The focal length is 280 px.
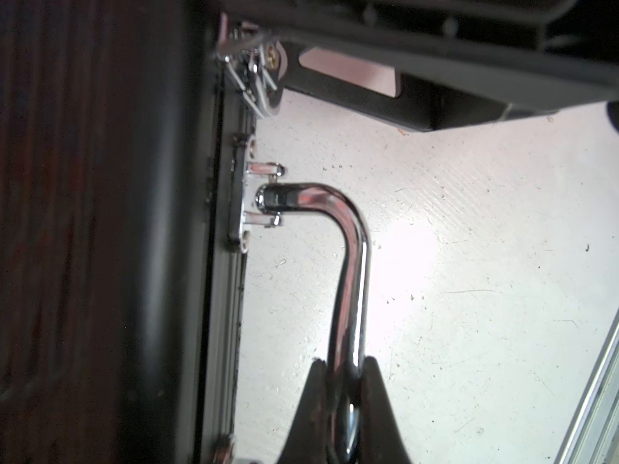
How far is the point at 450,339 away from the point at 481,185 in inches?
4.62

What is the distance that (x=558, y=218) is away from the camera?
0.23 meters

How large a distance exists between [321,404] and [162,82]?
7.8 centimetres

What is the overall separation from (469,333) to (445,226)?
0.280 ft

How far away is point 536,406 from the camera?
0.24 metres

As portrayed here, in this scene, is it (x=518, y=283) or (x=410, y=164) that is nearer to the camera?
(x=410, y=164)

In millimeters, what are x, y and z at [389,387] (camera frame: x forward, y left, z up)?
(200, -59, -106)

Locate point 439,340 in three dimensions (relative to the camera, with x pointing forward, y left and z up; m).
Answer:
(0.208, -0.101, -0.079)

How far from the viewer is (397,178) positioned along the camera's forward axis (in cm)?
19.2

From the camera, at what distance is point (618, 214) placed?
0.824ft

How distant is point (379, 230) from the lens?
0.19 metres

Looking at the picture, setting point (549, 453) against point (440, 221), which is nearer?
point (440, 221)

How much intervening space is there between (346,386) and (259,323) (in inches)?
4.26

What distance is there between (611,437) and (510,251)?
23.4 cm

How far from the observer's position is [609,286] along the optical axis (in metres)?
0.25

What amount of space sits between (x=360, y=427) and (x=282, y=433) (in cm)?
14.8

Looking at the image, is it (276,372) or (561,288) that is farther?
(561,288)

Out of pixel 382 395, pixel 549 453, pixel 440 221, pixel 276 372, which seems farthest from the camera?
pixel 549 453

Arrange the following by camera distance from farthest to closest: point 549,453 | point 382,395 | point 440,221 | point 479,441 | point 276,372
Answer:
point 549,453 > point 479,441 > point 440,221 > point 276,372 > point 382,395

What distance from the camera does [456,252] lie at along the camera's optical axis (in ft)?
0.68

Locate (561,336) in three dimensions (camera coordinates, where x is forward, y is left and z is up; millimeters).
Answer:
(240, -235, -91)

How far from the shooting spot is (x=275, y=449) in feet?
0.60

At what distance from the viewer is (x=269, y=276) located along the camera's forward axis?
0.577 feet
